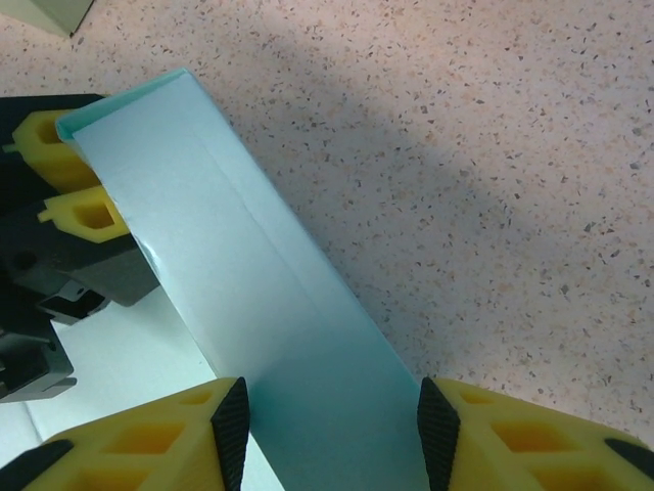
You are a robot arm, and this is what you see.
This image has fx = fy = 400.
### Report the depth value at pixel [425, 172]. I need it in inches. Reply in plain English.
The estimated depth of pixel [425, 172] from the camera is 8.0 inches.

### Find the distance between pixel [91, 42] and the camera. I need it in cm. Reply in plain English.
Pixel [91, 42] sits 25.3 centimeters from the camera.

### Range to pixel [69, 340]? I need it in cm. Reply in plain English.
Pixel [69, 340] sits 22.1 centimeters from the camera.

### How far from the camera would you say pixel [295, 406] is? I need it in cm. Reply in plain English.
Along the camera's viewing axis, pixel [295, 406] is 9.4 centimeters out.

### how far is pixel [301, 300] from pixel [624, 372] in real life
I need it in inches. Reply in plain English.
The vector from pixel [624, 372] to pixel [301, 300] has a length of 6.3 inches.

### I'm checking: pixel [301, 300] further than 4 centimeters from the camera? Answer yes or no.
Yes.

